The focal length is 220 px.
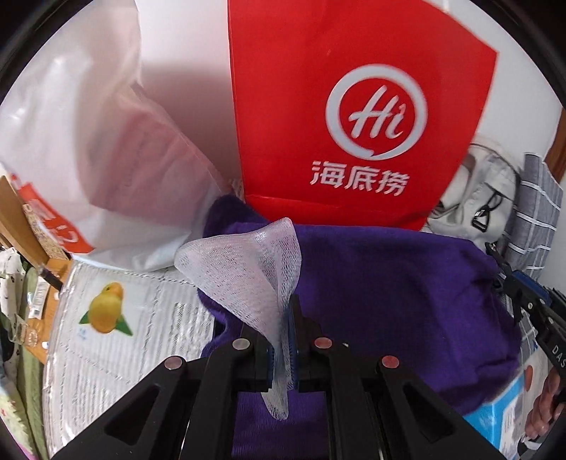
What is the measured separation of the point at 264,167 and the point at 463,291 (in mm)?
285

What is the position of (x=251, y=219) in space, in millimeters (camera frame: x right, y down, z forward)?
(-30, -28, 229)

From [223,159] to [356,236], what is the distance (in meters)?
0.175

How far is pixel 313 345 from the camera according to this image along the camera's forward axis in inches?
3.01

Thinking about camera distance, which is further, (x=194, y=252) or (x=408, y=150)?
(x=408, y=150)

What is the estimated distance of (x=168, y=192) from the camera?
0.157 m

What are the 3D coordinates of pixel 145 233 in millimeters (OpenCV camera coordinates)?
(-112, -10, 157)

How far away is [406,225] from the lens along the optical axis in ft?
0.751

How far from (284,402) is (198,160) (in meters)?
0.205

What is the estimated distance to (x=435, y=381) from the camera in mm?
149

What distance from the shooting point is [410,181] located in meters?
0.180

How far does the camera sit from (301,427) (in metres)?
0.134

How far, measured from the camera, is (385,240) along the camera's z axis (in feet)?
0.733

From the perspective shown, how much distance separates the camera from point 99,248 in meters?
0.140

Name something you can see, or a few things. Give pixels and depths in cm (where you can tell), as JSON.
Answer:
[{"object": "red paper bag", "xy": [354, 106], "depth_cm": 13.1}, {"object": "purple plush cloth", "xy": [389, 283], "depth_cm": 22.1}, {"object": "blue box", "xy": [502, 421]}, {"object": "white plastic bag", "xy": [88, 141]}, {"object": "white mesh foam net", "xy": [244, 279]}]

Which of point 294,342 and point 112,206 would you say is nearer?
point 294,342

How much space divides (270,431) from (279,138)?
241 mm

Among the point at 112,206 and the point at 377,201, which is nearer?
the point at 112,206
